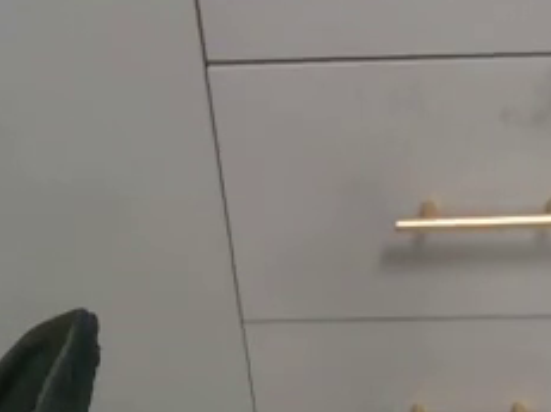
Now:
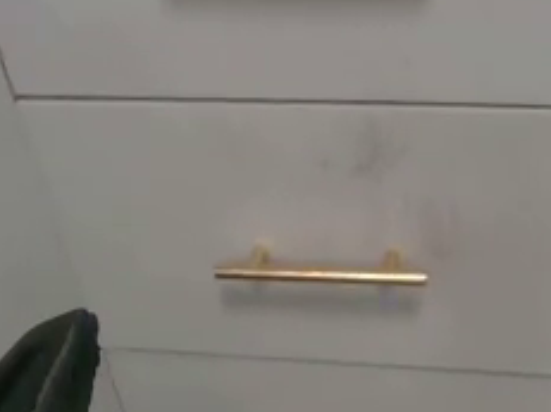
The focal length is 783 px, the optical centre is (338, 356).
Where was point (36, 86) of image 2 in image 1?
[233, 52]
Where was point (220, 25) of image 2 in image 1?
out of view
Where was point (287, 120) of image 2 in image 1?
[479, 73]
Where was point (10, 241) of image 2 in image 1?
[174, 215]
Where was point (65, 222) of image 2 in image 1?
[237, 191]
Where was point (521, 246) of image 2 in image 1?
out of view
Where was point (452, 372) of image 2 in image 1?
out of view
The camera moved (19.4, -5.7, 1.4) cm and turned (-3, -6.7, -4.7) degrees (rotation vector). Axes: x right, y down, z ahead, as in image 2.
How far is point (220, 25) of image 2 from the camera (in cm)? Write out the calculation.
Same point in image 1: out of view, so can't triangulate
Depth: about 42.6 cm
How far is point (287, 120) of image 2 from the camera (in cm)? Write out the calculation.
Same point in image 1: (479, 73)
Lens distortion: small
With the camera's turn undone = (479, 73) rotated by (3, 6.7, 4.7) degrees = (606, 33)
Parallax in x = 606 - 287 = 319 px
Pixels from centre = 606 - 338 = 268 px
Depth = (focal length * move right - pixels from centre * move ahead) / parallax = (783 * 19.4 - 268 * 1.4) / 319 = (15190.2 - 375.2) / 319 = 14815 / 319 = 46.4 cm
